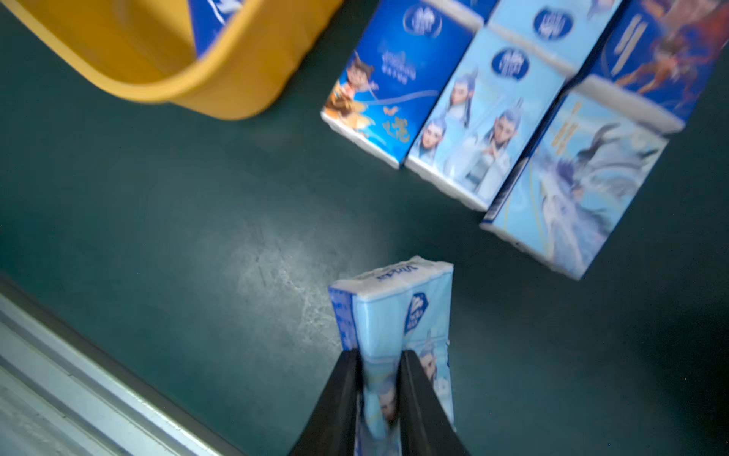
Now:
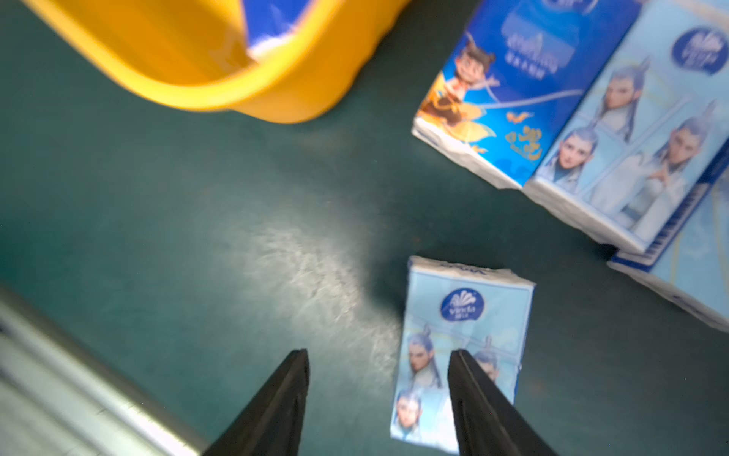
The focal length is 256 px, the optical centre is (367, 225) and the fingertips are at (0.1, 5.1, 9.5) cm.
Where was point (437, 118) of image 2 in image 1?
[335, 112]
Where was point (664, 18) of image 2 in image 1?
[485, 41]
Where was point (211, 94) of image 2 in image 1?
[158, 89]
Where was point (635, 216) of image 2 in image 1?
[476, 181]
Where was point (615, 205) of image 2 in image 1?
[461, 173]
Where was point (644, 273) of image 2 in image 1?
[491, 225]
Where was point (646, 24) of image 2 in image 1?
[474, 45]
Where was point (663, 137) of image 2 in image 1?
[490, 124]
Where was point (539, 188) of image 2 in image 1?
[413, 163]
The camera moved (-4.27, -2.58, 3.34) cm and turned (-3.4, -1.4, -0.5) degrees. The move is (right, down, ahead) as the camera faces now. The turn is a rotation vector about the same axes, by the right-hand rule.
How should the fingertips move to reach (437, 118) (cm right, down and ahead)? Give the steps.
In image 1: (335, 112)
Lens distortion: small
With the camera's turn undone = (335, 112) rotated by (3.4, 1.4, 0.5) degrees = (342, 93)
Shift in x = 342 - 437 = -95 px
Pixels from centre = 342 - 367 = -25 px
Depth = (focal length * move right - pixels from centre * move ahead) / shift = (256 * (-4.27) - (-25) * 3.34) / (-95) = (-1093.12 - (-83.5)) / (-95) = -1009.62 / (-95) = 10.6 cm
Right of the camera: about 2.9 cm
Down from the camera: about -4.1 cm
Offset = (right, down, depth) - fingertips = (2.9, -4.1, 10.6) - (0.1, 5.1, 9.5) = (2.8, -9.2, 1.1) cm
Is that point where the fingertips would close? no
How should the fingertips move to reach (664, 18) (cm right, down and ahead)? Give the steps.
In image 1: (485, 41)
Lens distortion: small
With the camera's turn undone = (485, 41) rotated by (3.4, 1.4, 0.5) degrees = (500, 16)
Shift in x = 500 - 664 = -164 px
Pixels from centre = 500 - 367 = 133 px
Depth = (focal length * move right - pixels from centre * move ahead) / shift = (256 * (-4.27) - 133 * 3.34) / (-164) = (-1093.12 - 444.22) / (-164) = -1537.34 / (-164) = 9.4 cm
Right of the camera: about 11.0 cm
Down from the camera: about -7.2 cm
Offset = (right, down, depth) - fingertips = (11.0, -7.2, 9.4) - (0.1, 5.1, 9.5) = (10.9, -12.3, -0.1) cm
Is that point where the fingertips would close? no
